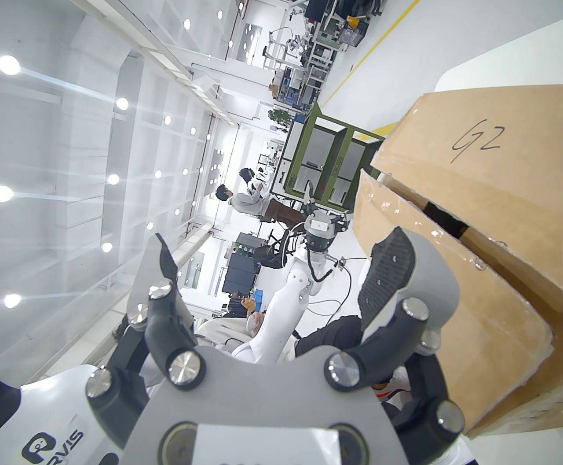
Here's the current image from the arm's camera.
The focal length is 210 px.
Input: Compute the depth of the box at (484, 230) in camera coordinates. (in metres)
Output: 0.145 m.
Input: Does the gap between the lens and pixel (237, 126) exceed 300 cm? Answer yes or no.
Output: Yes.
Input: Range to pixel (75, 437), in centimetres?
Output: 22.4 cm.
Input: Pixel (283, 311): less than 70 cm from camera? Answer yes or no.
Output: Yes.
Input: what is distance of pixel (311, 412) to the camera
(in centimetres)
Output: 5.3 cm.
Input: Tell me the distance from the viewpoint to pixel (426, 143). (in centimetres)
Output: 23.8 cm.
